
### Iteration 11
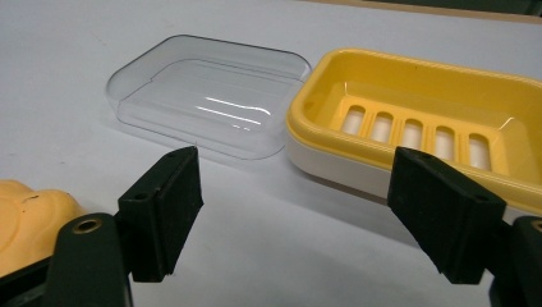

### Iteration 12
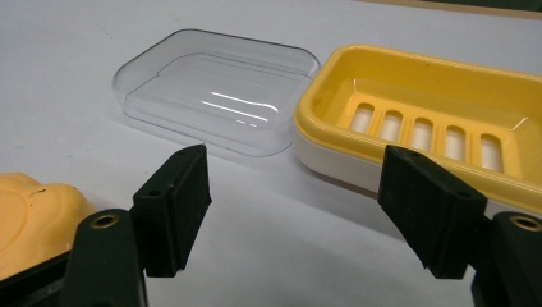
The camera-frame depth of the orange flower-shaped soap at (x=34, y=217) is 9.9 cm.
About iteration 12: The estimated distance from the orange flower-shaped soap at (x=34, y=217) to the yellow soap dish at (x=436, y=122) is 20.1 cm.
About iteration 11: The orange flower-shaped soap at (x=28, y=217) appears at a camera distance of 10.0 cm.
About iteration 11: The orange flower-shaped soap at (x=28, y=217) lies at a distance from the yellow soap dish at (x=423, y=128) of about 19.6 cm.
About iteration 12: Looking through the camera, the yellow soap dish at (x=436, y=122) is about 16.6 cm away.
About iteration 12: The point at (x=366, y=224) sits 13.1 cm from the camera.
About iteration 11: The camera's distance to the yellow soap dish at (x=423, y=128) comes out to 16.7 cm.
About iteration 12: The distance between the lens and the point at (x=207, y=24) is 29.3 cm.
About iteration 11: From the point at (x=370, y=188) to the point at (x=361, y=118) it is 6.0 cm.
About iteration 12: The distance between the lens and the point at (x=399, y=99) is 17.7 cm.
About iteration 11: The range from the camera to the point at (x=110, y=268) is 5.1 cm.
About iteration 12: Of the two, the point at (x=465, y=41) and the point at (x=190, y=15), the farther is the point at (x=190, y=15).
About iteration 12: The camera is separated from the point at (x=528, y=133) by 15.2 cm.
